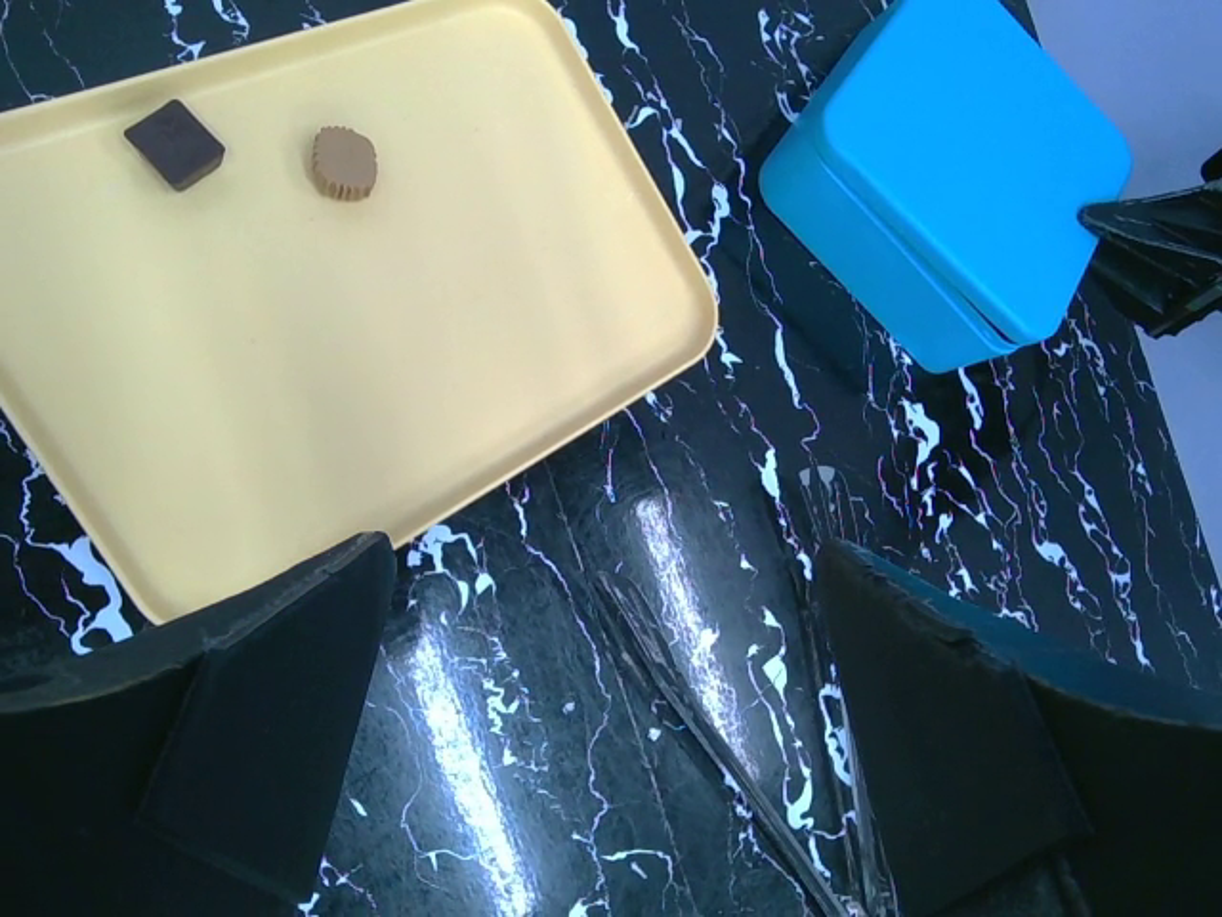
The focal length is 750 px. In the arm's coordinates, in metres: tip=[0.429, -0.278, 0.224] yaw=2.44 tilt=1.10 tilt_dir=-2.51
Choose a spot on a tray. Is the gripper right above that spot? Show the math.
Tray: at (256, 371)
Going straight down, the gripper lands at: (414, 583)
Error right in the image ≈ -0.073 m
Error up in the image ≈ 0.088 m
Image right, in the arm's axes = (cos(yaw), sin(yaw)) = (cos(2.44), sin(2.44)) = (-0.764, 0.645)
Image up, in the arm's axes = (-sin(yaw), cos(yaw)) = (-0.645, -0.764)
Move = error right · image right + error up · image up = -0.073 · (-0.764, 0.645) + 0.088 · (-0.645, -0.764) = (-0.001, -0.114) m
Goal = tip + move = (0.429, -0.278) + (-0.001, -0.114) = (0.428, -0.392) m
Distance to move = √((-0.001)² + (-0.114)²) = 0.114 m
Lined up (within 0.02 m)? 0.114 ≥ 0.02, so no
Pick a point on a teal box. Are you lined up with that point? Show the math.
Teal box: at (936, 172)
Going straight down, the gripper lands at: (414, 583)
Error right in the image ≈ 0.259 m
Error up in the image ≈ 0.231 m
Image right, in the arm's axes = (cos(yaw), sin(yaw)) = (cos(2.44), sin(2.44)) = (-0.764, 0.645)
Image up, in the arm's axes = (-sin(yaw), cos(yaw)) = (-0.645, -0.764)
Move = error right · image right + error up · image up = 0.259 · (-0.764, 0.645) + 0.231 · (-0.645, -0.764) = (-0.347, -0.009) m
Goal = tip + move = (0.429, -0.278) + (-0.347, -0.009) = (0.082, -0.287) m
Distance to move = √((-0.347)² + (-0.009)²) = 0.347 m
Lined up (within 0.02 m)? 0.347 ≥ 0.02, so no
